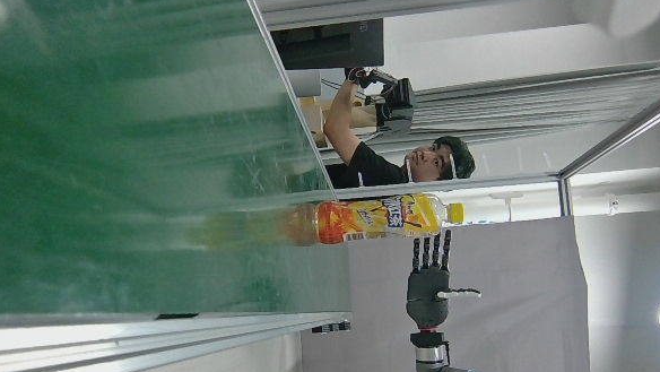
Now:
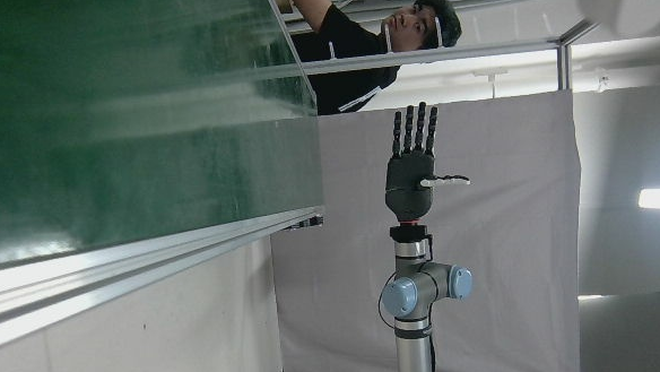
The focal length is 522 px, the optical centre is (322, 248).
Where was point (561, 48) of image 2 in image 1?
[561, 181]
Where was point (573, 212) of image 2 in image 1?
[582, 325]
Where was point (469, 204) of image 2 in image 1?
[485, 315]
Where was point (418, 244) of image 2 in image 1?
[437, 350]
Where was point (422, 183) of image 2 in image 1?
[438, 295]
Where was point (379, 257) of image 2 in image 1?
[401, 364]
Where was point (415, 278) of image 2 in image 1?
out of view
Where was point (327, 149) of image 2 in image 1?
[355, 263]
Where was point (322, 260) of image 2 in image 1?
[348, 364]
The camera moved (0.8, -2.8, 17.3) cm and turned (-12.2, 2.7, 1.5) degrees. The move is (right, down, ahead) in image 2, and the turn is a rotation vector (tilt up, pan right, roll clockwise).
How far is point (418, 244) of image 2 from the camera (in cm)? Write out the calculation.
In image 1: (437, 350)
Lens distortion: small
Without the rotation = (437, 350) rotated by (12.2, -2.7, -1.5) degrees = (411, 235)
Shift in y = 235 − 244 = -9 px, too small to triangulate
Estimated depth ≈ 121.4 cm
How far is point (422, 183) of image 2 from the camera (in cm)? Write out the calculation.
In image 1: (438, 295)
Lens distortion: small
Without the rotation = (438, 295) rotated by (12.2, -2.7, -1.5) degrees = (413, 181)
Shift in x = 413 − 422 = -9 px, too small to triangulate
Estimated depth ≈ 121.0 cm
